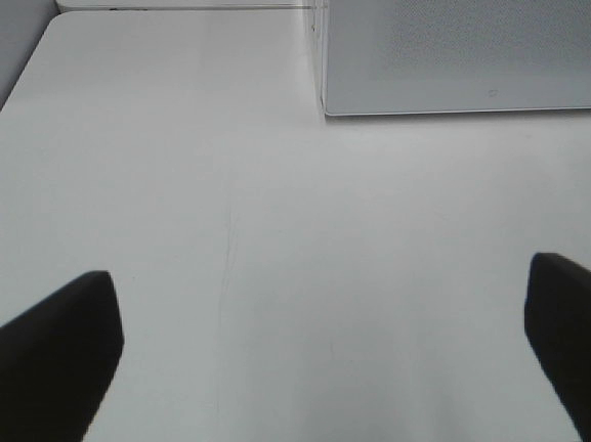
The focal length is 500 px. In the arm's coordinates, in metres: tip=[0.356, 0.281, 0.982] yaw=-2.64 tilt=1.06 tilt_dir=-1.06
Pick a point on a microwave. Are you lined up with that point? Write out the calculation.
Microwave: pixel (424, 32)
Spot straight below the gripper: below the image
Error right in the image ≈ 0.092 m
Error up in the image ≈ 0.342 m
Image right, in the arm's axes = (cos(yaw), sin(yaw)) = (cos(-2.64), sin(-2.64)) = (-0.877, -0.481)
Image up, in the arm's axes = (-sin(yaw), cos(yaw)) = (0.481, -0.877)
Move = error right × image right + error up × image up = 0.092 × (-0.877, -0.481) + 0.342 × (0.481, -0.877) = (0.084, -0.344) m
Goal = tip + move = (0.356, 0.281) + (0.084, -0.344) = (0.440, -0.063) m
Distance to move = √(0.084² + (-0.344)²) = 0.354 m
Lined up (within 0.02 m)? 0.354 ≥ 0.02, so no
